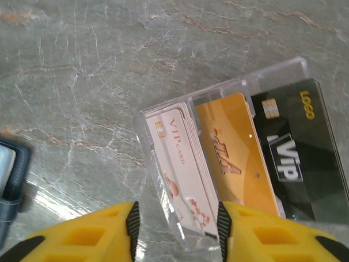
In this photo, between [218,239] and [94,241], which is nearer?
[94,241]

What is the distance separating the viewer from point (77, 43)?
0.623 ft

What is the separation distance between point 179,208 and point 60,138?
0.12m

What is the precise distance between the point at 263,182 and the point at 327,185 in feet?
0.11

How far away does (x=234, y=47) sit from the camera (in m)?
0.18

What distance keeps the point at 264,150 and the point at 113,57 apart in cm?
14.0

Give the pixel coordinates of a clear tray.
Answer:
(303, 62)

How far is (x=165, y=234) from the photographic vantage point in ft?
0.66

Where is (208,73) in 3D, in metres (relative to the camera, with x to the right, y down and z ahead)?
(0.029, -0.048, 0.187)

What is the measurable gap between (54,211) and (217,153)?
0.517ft

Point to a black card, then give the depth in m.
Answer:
(296, 152), 0.132 m

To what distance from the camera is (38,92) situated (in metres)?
0.20

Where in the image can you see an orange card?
[236,152]

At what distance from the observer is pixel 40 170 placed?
0.664 ft

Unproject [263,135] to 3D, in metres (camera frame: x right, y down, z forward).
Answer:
(0.057, 0.003, 0.142)

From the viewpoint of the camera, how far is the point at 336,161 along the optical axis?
4.73 inches

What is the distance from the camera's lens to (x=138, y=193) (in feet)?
0.66

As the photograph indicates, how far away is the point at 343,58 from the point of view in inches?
7.09

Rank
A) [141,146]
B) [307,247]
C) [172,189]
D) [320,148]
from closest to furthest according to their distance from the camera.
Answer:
[307,247], [320,148], [172,189], [141,146]

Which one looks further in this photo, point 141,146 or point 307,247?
point 141,146
